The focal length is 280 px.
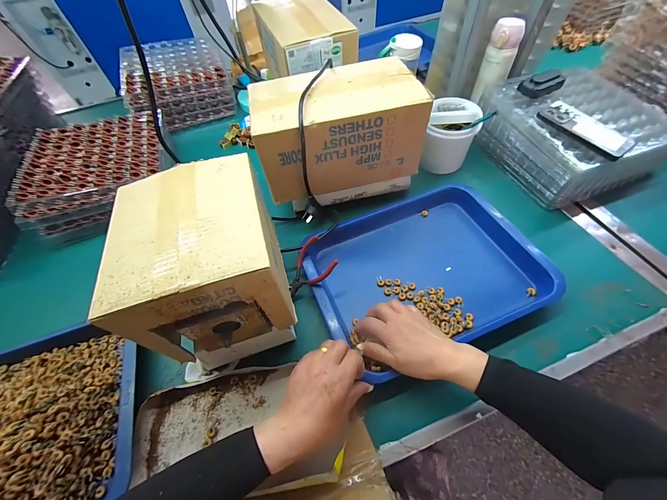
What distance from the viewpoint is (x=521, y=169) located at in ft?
1.98

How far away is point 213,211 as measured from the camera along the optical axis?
1.119 ft

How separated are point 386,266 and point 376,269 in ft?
0.07

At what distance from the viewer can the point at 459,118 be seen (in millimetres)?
574

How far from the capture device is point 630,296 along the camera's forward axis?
47.3 centimetres

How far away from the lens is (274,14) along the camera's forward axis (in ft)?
2.32

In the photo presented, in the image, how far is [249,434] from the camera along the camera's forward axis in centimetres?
31.7

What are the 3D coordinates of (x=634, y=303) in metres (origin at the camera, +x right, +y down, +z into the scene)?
(0.494, 0.088, 0.466)

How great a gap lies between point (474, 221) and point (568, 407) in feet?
1.16

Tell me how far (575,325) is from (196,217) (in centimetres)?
58.1

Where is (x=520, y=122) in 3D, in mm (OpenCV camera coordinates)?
(384, -262, 583)

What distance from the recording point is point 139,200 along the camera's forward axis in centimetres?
36.4

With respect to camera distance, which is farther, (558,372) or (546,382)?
(558,372)

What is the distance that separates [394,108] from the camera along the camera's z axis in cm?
45.0

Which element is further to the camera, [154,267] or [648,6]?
[648,6]

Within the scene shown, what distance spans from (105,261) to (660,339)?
66.86 inches

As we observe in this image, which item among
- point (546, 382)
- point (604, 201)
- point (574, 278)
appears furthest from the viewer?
point (604, 201)

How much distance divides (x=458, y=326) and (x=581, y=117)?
0.48 metres

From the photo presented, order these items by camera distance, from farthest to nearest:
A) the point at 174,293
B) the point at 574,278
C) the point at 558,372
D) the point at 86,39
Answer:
the point at 86,39 → the point at 574,278 → the point at 558,372 → the point at 174,293

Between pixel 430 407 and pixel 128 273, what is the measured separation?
0.42 m

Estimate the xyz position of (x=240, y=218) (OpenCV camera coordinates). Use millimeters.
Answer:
(-108, -37, 333)

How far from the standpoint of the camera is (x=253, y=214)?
0.34 metres

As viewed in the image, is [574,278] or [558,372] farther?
[574,278]
